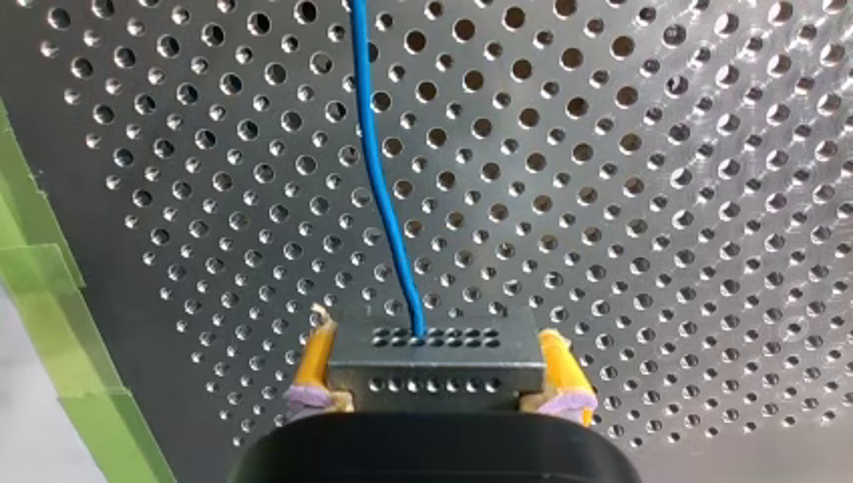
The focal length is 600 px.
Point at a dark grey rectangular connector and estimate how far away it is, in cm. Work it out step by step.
Position in the image: (463, 369)
Opposite edges: (328, 371), (541, 358)
Size in the image = sqrt((541 - 328)^2 + (371 - 358)^2) = 213 px
Physical size: about 4.7 cm
Depth = focal length * physical size / size in the image = 600 * 4.7 / 213 = 13.2 cm
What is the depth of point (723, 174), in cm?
26.7
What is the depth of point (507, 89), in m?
0.253
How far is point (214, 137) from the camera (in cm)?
27.3
